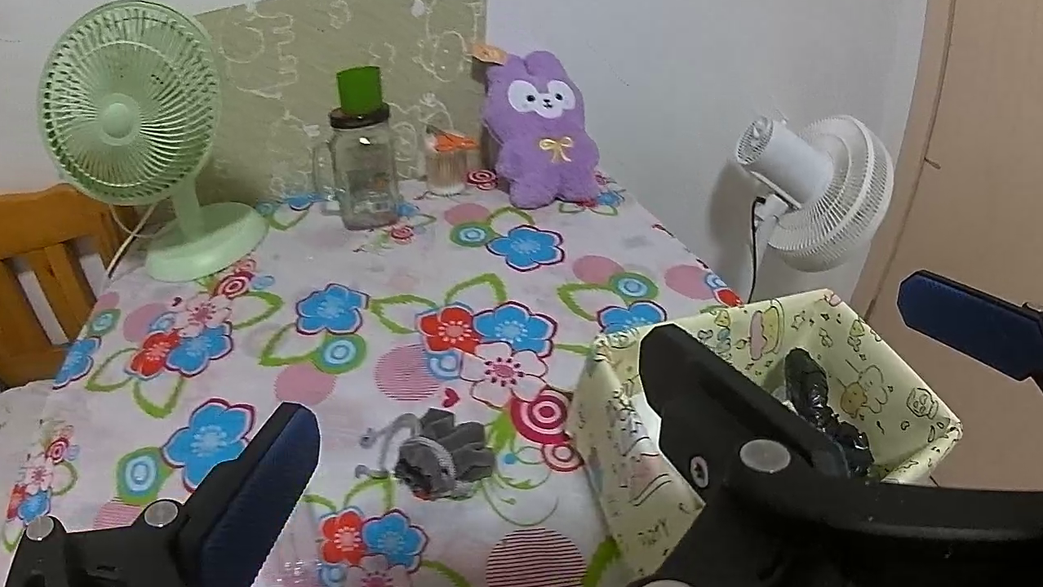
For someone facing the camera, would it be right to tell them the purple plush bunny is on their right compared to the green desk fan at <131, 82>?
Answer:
no
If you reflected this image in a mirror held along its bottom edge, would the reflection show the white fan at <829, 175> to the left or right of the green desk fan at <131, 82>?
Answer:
right
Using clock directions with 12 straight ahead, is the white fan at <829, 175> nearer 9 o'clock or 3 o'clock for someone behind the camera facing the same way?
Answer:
3 o'clock
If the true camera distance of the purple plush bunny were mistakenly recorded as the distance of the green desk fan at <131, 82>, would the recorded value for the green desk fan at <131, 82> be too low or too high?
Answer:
too high
